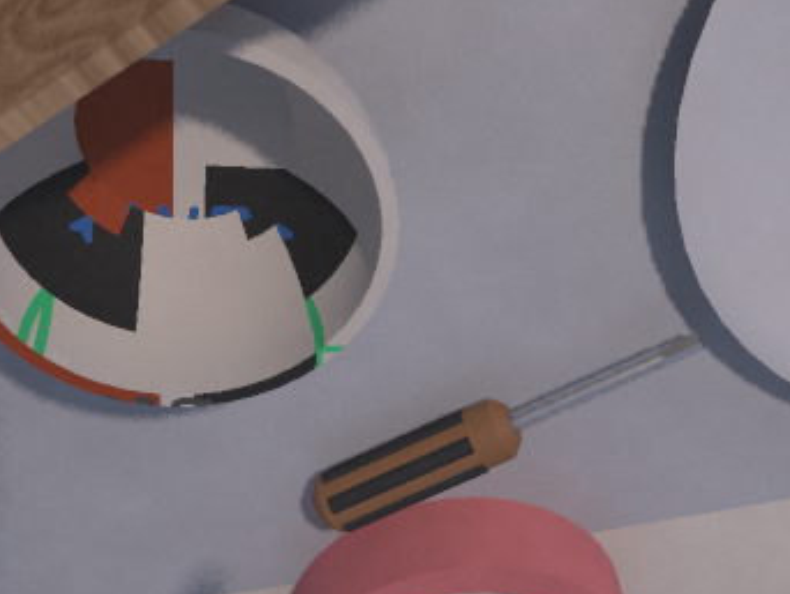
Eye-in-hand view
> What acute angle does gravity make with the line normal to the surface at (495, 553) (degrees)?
90 deg
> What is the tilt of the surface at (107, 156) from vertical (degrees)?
90 deg
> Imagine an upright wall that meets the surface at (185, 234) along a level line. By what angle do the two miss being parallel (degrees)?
41 deg
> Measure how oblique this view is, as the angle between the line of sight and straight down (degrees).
37 deg
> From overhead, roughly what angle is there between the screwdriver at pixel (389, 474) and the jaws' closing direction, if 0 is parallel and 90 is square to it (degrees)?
27 deg
